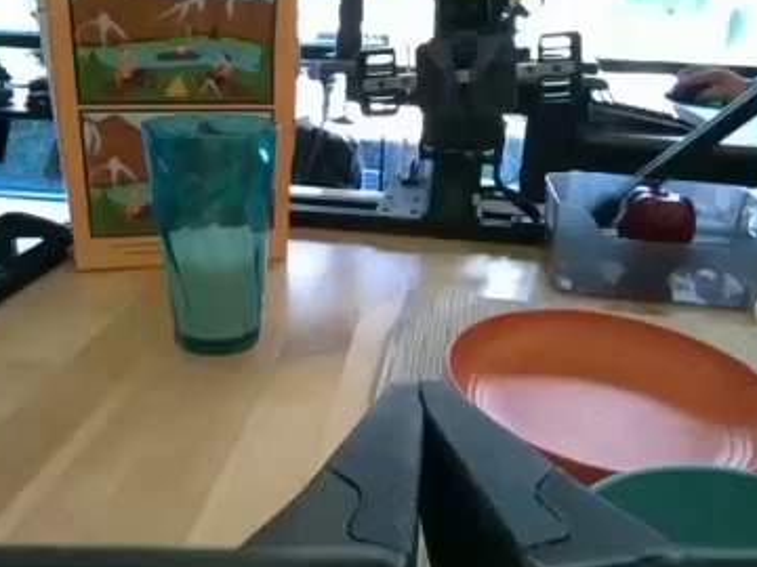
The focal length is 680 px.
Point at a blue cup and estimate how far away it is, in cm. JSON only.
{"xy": [209, 148], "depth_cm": 42.3}
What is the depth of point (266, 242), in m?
0.489
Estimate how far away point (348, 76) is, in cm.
59.2
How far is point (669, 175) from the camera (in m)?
0.704
